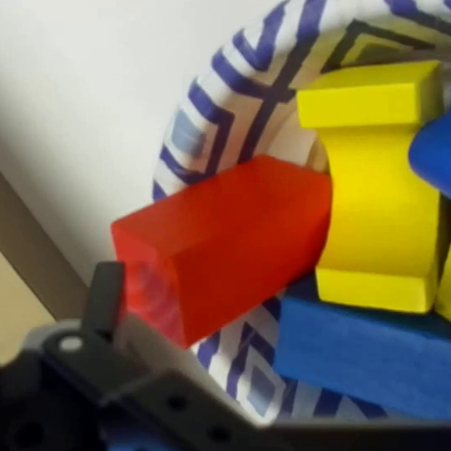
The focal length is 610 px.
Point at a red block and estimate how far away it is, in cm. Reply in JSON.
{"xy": [219, 244], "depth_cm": 16.8}
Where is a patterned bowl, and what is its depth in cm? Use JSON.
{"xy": [425, 8], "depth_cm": 14.2}
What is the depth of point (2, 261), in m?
0.226
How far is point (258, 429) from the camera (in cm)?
8.7
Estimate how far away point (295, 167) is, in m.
0.196
